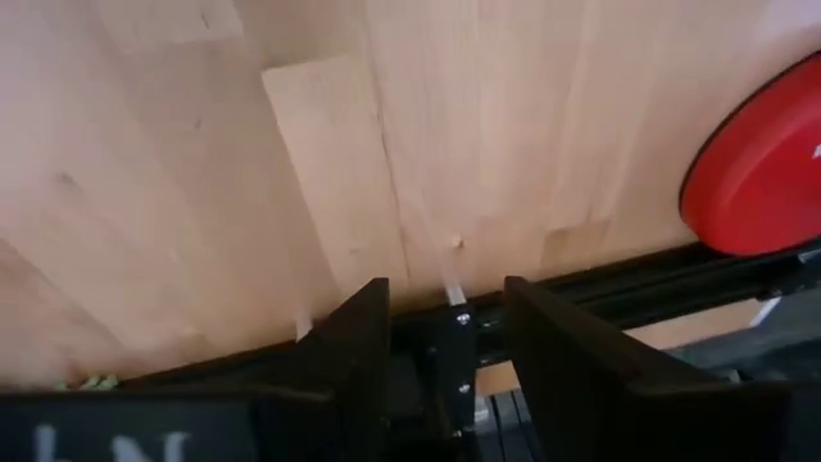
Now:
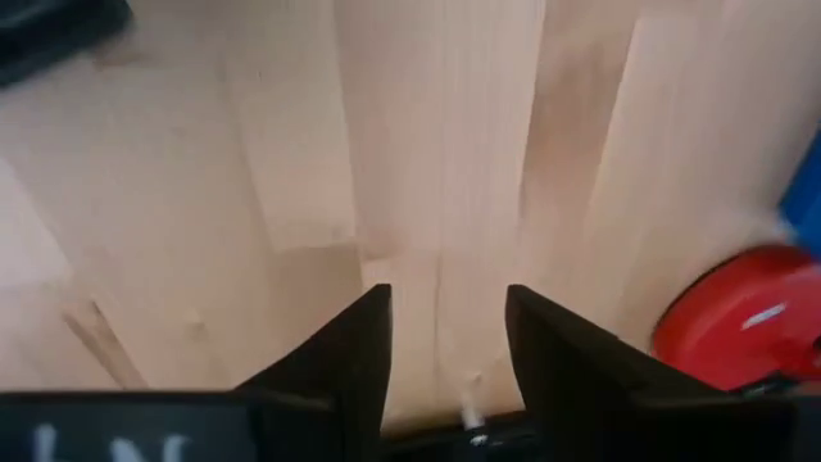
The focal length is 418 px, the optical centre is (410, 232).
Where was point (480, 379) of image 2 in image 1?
[463, 245]
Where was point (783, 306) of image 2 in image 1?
out of view
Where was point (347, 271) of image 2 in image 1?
[244, 84]
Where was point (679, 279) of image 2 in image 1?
[720, 102]
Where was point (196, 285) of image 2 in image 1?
[34, 111]
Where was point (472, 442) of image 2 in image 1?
[458, 320]
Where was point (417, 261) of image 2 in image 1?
[344, 68]
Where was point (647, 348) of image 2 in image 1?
[672, 205]
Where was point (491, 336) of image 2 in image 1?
[468, 188]
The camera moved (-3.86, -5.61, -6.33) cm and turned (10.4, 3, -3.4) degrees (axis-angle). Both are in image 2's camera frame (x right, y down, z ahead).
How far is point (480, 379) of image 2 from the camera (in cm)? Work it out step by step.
Same point in image 1: (463, 245)
Lens distortion: small
Corrected for the turn = (463, 245) rotated by (-10.4, -3, 3.4) degrees = (439, 324)
Parallax in y = 324 - 379 = -55 px
Pixels from centre = 324 - 232 = 92 px
Depth = (focal length * move down - pixels from centre * move ahead) / parallax = (418 * (-5.61) - 92 * (-6.33)) / (-55) = (-2344.98 - (-582.36)) / (-55) = -1762.62 / (-55) = 32.0 cm
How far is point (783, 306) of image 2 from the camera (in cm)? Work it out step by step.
Same point in image 1: out of view, so can't triangulate
Depth by eye ~ 31.5 cm
